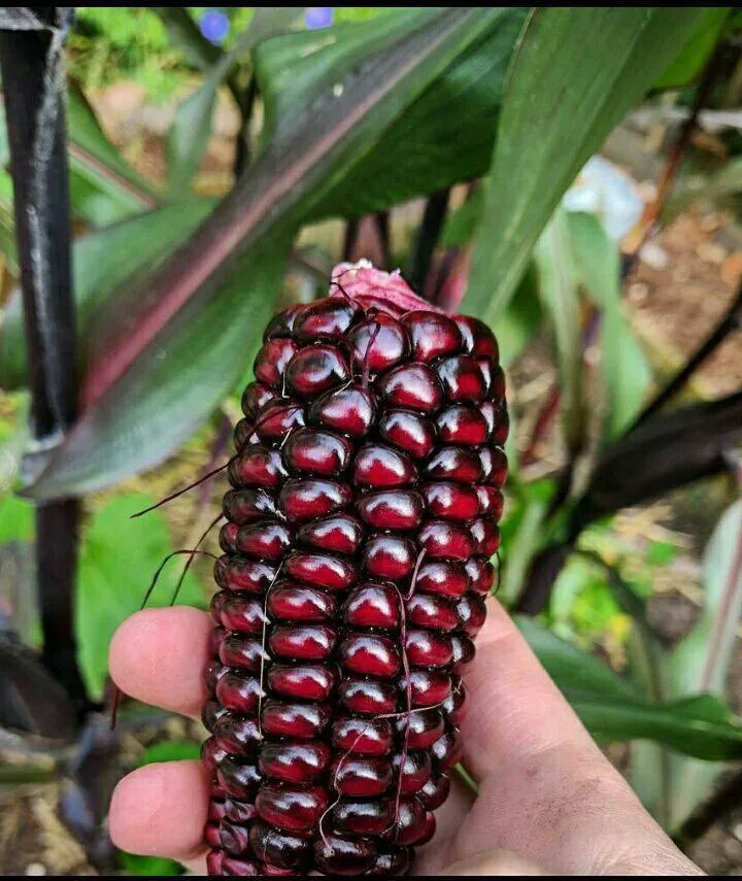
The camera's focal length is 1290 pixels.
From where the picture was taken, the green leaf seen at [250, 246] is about 0.287 meters away.
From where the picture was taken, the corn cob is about 0.243 meters away.
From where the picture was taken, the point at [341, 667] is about 0.244 meters away.
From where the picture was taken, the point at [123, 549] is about 0.367 meters away.
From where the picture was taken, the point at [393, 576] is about 0.242 meters away.
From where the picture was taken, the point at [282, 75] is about 0.295 meters away.
